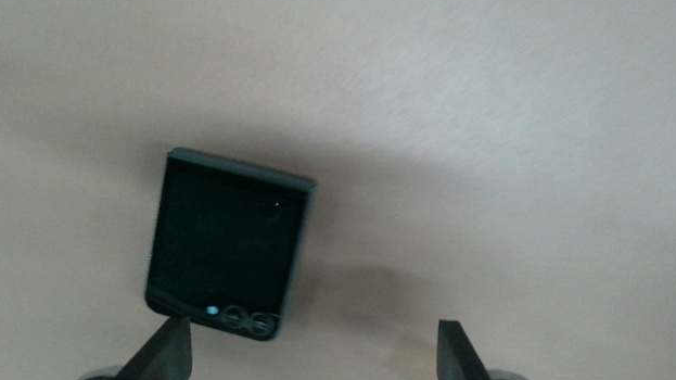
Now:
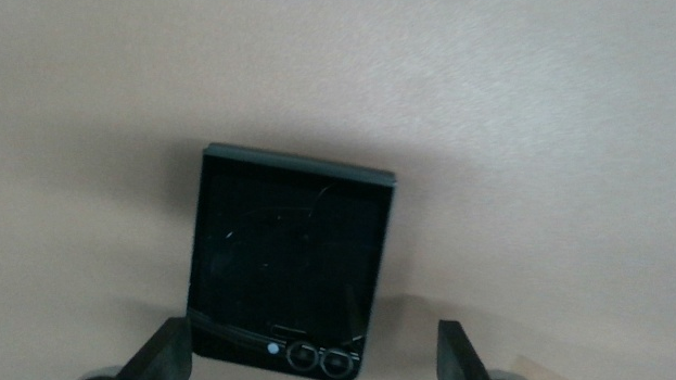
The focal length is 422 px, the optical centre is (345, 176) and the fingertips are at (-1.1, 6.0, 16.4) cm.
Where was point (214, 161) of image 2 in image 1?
[176, 162]
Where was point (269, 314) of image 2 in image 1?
[210, 283]
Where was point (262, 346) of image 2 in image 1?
[202, 308]
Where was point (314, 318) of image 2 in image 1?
[244, 289]
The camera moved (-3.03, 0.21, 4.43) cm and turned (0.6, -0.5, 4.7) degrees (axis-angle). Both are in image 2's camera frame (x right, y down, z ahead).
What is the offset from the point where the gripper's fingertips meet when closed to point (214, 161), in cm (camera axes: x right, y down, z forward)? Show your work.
In image 1: (176, 162)
Lens distortion: small
Corrected for the turn = (176, 162) rotated by (-0.6, 0.5, -4.7) degrees = (180, 180)
Parallax in x = 180 - 214 = -34 px
Pixels from centre = 180 - 345 = -165 px
Depth = (focal length × move right - pixels from centre × move ahead) / parallax = (422 × (-3.03) - (-165) × 4.43) / (-34) = (-1278.66 - (-730.95)) / (-34) = -547.71 / (-34) = 16.1 cm
Right of the camera = (x - centre x) × depth / focal length = (214 - 345) × 16.1 / 422 = -5.0 cm
Down from the camera = (y - centre y) × depth / focal length = (161 - 176) × 16.1 / 422 = -0.6 cm
Offset = (right, down, depth) - fingertips = (-5.0, -0.6, 16.1) - (-1.1, 6.0, 16.4) = (-3.9, -6.6, -0.3) cm
If I closed now, would that point be between the fingertips? no
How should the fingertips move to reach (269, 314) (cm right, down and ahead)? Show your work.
In image 1: (210, 283)
Lens distortion: small
Corrected for the turn = (210, 283) rotated by (-0.6, 0.5, -4.7) degrees = (223, 298)
Parallax in x = 223 - 269 = -46 px
Pixels from centre = 223 - 345 = -122 px
Depth = (focal length × move right - pixels from centre × move ahead) / parallax = (422 × (-3.03) - (-122) × 4.43) / (-46) = (-1278.66 - (-540.46)) / (-46) = -738.2 / (-46) = 16.0 cm
Right of the camera = (x - centre x) × depth / focal length = (269 - 345) × 16.0 / 422 = -2.9 cm
Down from the camera = (y - centre y) × depth / focal length = (314 - 176) × 16.0 / 422 = 5.2 cm
Offset = (right, down, depth) - fingertips = (-2.9, 5.2, 16.0) - (-1.1, 6.0, 16.4) = (-1.8, -0.8, -0.4) cm
If I closed now, would that point be between the fingertips? yes
